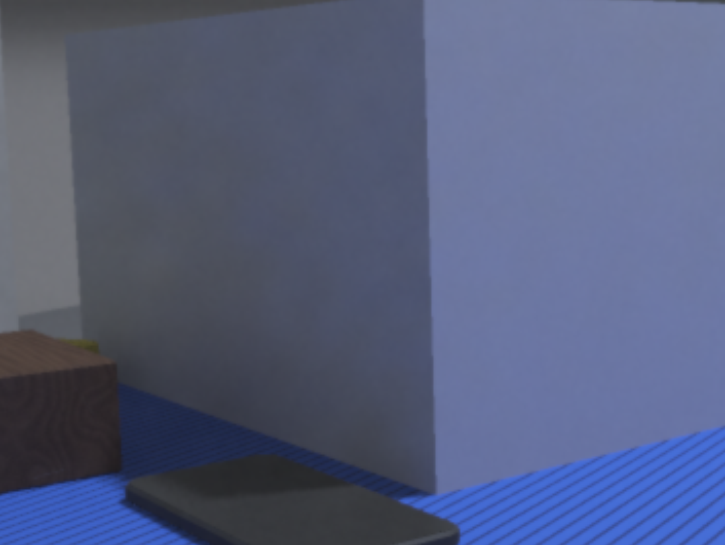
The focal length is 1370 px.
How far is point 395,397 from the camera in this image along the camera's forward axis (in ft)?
2.069

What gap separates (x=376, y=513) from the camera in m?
0.560

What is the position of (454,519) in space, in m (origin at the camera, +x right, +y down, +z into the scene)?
(0.039, 0.103, 0.573)

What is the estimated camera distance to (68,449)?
0.660m

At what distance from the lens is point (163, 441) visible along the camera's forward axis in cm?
73.5

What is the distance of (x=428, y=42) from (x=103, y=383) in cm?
22.5

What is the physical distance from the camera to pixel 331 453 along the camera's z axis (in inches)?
26.89

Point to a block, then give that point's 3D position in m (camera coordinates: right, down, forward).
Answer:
(21, 408), at (-0.153, 0.061, 0.647)

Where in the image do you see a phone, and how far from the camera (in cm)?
(292,519), 55.8 cm

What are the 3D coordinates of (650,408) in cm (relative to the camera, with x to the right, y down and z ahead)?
(14.4, 6.8, 67.9)

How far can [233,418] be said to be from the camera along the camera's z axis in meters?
0.769

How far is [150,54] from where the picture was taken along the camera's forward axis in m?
0.813

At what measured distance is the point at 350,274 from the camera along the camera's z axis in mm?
653
